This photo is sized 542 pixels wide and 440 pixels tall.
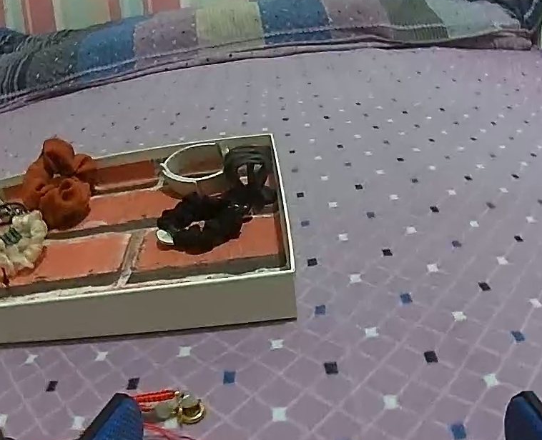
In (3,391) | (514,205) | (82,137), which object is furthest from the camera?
(82,137)

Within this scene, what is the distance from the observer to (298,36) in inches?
40.59

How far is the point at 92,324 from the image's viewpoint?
0.803 feet

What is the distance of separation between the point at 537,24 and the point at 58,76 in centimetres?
131.4

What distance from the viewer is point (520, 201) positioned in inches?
13.38

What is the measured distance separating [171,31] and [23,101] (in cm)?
43.2

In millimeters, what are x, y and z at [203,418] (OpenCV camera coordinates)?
(-34, 93, 194)

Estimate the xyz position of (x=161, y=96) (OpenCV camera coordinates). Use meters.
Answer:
(-0.205, -0.233, 0.788)

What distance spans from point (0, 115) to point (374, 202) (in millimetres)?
1068

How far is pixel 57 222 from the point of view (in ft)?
1.236

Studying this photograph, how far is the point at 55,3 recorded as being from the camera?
1499mm

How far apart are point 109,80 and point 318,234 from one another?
90.2 cm

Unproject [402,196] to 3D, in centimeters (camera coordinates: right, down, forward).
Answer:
(11.1, -2.2, 36.6)

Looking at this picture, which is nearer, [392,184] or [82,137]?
[392,184]

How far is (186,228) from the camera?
34.5 cm

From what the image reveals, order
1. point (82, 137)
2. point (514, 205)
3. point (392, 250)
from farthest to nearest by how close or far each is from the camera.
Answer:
point (82, 137) → point (514, 205) → point (392, 250)

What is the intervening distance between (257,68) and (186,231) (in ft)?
2.184

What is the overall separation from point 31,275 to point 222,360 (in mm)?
197

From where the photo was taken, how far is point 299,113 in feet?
1.928

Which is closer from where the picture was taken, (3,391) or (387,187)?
(3,391)

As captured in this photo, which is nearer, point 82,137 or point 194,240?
point 194,240

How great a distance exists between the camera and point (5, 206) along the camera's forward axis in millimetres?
402

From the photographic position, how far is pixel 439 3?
1.126m
